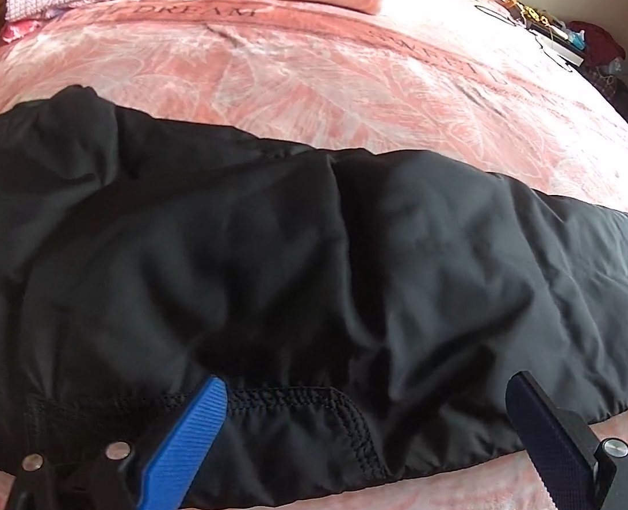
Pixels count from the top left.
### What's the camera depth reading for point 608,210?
0.272 m.

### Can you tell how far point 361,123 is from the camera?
0.297 m.

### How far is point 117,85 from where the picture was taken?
0.279 m.

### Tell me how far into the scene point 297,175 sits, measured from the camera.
0.182 m.

